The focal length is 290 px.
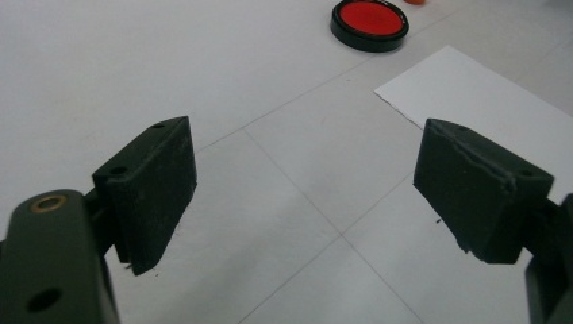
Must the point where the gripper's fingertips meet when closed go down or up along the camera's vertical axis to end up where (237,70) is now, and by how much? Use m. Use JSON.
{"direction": "up", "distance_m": 0.065}

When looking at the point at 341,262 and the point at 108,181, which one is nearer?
the point at 108,181

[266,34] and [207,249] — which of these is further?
[266,34]

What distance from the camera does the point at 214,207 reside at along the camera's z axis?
160mm

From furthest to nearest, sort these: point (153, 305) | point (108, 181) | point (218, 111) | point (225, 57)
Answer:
point (225, 57)
point (218, 111)
point (153, 305)
point (108, 181)

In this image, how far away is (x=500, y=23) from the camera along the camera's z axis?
0.30m

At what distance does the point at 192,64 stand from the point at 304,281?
0.577 feet

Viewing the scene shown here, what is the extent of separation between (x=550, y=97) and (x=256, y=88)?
0.781ft

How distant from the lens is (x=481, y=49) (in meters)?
0.27

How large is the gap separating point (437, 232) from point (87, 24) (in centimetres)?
30.1

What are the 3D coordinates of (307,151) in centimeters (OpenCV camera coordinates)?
(1.3, -0.7, 18.7)

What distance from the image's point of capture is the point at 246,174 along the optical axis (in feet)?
0.57

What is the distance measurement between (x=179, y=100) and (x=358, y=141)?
4.95 inches

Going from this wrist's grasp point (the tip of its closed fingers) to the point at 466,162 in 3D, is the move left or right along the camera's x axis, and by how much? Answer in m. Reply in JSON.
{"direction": "right", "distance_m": 0.044}

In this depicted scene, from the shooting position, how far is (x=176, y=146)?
0.09 metres

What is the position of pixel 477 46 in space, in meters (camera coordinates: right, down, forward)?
(0.177, -0.107, 0.270)

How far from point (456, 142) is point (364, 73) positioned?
16.5 centimetres

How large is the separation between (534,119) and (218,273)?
250mm

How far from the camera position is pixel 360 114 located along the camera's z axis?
0.21m

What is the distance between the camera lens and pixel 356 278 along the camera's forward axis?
14.5 cm

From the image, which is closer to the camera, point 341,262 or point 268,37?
point 341,262

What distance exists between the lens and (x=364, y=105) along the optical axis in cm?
21.4

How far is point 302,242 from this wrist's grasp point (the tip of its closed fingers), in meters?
0.07

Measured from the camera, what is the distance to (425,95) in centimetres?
22.6

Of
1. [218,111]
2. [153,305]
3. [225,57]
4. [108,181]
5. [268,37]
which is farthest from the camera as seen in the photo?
[268,37]

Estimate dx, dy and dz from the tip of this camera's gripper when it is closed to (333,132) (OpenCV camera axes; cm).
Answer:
(2.6, -1.5, 9.0)

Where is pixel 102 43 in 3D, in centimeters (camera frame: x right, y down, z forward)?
(-14.5, -9.3, 22.8)
